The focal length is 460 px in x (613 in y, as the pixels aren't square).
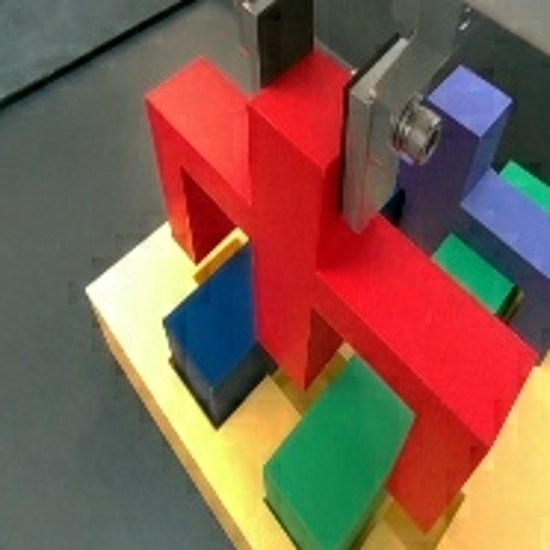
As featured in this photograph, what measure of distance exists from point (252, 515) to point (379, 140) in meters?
0.143

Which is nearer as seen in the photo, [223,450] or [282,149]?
[282,149]

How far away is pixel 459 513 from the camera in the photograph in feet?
0.661

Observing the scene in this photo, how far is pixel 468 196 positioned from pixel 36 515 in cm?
26.3

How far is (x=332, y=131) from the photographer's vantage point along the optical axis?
12.6 cm

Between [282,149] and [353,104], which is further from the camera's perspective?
[282,149]

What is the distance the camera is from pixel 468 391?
0.414ft

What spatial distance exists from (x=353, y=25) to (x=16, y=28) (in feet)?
0.995

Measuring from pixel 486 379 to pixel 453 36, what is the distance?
0.071 metres

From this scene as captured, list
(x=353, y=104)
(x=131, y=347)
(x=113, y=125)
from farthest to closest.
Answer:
(x=113, y=125)
(x=131, y=347)
(x=353, y=104)

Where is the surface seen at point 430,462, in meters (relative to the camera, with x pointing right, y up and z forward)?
(0.049, -0.044, 0.144)

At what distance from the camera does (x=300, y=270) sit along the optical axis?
0.150 meters

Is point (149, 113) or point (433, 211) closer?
point (149, 113)

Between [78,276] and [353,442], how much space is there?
226mm

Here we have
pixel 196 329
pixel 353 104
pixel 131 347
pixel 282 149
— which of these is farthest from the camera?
pixel 131 347

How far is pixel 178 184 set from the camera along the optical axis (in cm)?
19.9

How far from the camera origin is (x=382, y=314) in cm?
13.6

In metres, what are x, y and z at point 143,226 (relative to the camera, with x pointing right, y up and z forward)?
(-0.098, 0.028, 0.349)

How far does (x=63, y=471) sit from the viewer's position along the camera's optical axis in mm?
267

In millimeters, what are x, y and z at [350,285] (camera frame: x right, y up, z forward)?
(23, -2, 140)

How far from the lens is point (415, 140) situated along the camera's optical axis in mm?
107

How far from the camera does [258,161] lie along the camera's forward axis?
0.140 meters

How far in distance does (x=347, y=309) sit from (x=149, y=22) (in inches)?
16.58
